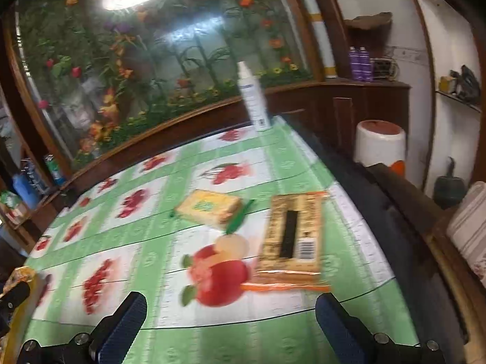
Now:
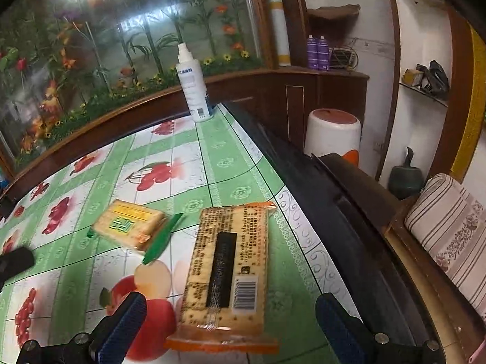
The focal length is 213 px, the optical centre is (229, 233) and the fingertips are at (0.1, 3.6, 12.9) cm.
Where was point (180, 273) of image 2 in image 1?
[253, 242]
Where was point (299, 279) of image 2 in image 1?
[346, 247]
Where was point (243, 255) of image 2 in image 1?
[305, 225]
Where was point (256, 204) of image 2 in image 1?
[314, 193]
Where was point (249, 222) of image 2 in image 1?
[309, 204]
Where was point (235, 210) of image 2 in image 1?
[298, 196]
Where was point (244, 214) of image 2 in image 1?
[305, 199]
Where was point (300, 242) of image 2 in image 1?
[347, 220]
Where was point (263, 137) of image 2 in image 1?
[317, 145]
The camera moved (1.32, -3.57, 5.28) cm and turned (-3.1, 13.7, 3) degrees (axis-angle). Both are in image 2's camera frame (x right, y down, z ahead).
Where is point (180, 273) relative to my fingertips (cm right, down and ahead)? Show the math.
Match in image 1: (253, 242)
Lens distortion: small
With the camera's turn undone = (253, 242) rotated by (3.1, -13.7, -3) degrees = (202, 230)
Shift in y = 230 − 273 = -43 px
Pixels from centre = 230 − 233 = -3 px
Depth = (focal length × move down − pixels from centre × move ahead) ÷ shift = (213 × (-3.57) − (-3) × 5.28) ÷ (-43) = (-760.41 − (-15.84)) ÷ (-43) = -744.57 ÷ (-43) = 17.3 cm
Right of the camera ≈ -4.1 cm
Down from the camera ≈ 3.4 cm
From the fingertips = (right, down, depth) − fingertips = (-4.1, 3.4, 17.3) − (0.1, 3.6, 12.9) = (-4.2, -0.2, 4.4) cm
Would the fingertips close on that exact spot? no
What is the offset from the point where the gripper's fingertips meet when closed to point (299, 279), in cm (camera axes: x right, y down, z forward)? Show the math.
Match in image 1: (346, 247)
Lens distortion: significant, but it mostly cancels in the depth
With the camera's turn undone = (346, 247) rotated by (3.1, -13.7, -3) degrees = (287, 230)
Shift in y = 230 − 279 = -49 px
Pixels from centre = 230 − 233 = -3 px
Depth = (focal length × move down − pixels from centre × move ahead) ÷ shift = (213 × (-3.57) − (-3) × 5.28) ÷ (-49) = (-760.41 − (-15.84)) ÷ (-49) = -744.57 ÷ (-49) = 15.2 cm
Right of the camera ≈ 5.3 cm
Down from the camera ≈ 3.5 cm
From the fingertips = (right, down, depth) − fingertips = (5.3, 3.5, 15.2) − (0.1, 3.6, 12.9) = (5.2, -0.1, 2.3) cm
Would the fingertips close on that exact spot? no
